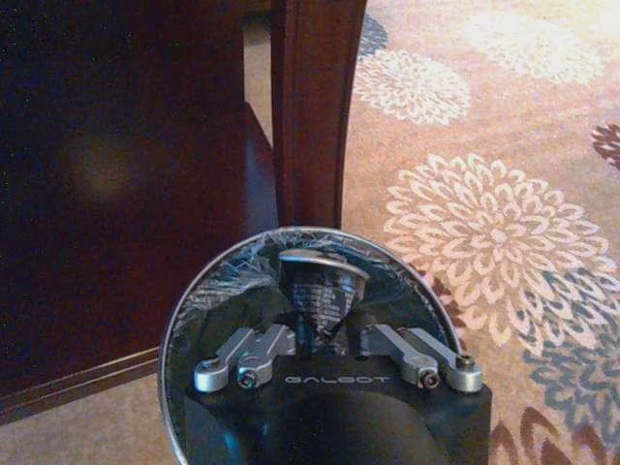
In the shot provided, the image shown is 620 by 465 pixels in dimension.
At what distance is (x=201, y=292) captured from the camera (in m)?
0.31

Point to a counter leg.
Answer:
(310,107)

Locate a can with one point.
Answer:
(325, 285)

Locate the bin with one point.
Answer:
(209, 291)

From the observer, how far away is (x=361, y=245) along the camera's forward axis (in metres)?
0.35

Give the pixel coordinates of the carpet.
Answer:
(455, 232)
